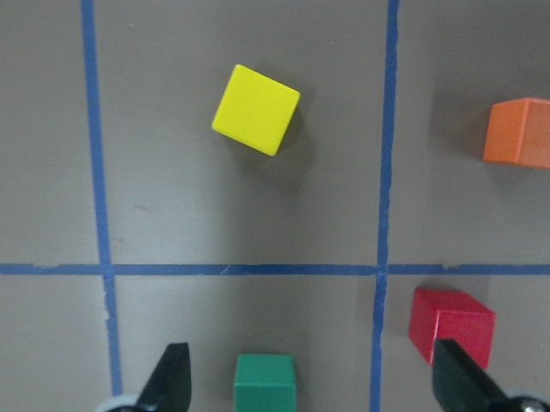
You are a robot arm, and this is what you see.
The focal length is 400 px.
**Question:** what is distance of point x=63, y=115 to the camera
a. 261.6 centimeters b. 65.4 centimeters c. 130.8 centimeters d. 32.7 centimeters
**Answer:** d. 32.7 centimeters

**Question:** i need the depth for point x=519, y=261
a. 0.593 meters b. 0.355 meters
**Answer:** b. 0.355 meters

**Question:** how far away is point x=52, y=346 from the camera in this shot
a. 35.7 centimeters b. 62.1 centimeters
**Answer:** a. 35.7 centimeters

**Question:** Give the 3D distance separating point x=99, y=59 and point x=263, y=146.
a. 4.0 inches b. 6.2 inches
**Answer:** b. 6.2 inches

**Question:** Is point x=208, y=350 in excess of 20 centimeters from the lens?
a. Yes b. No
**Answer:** a. Yes

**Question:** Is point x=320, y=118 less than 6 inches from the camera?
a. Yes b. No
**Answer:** b. No

